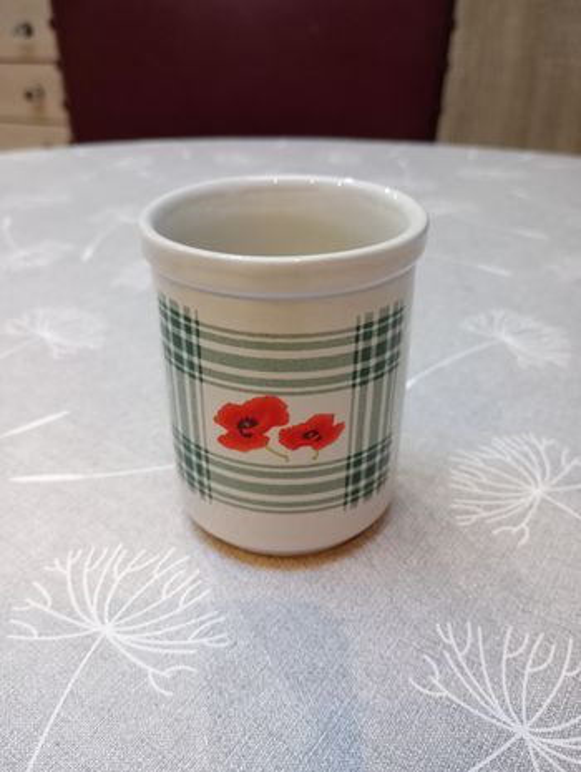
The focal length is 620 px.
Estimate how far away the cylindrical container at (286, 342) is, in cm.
21.1
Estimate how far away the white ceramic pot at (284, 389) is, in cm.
21.1
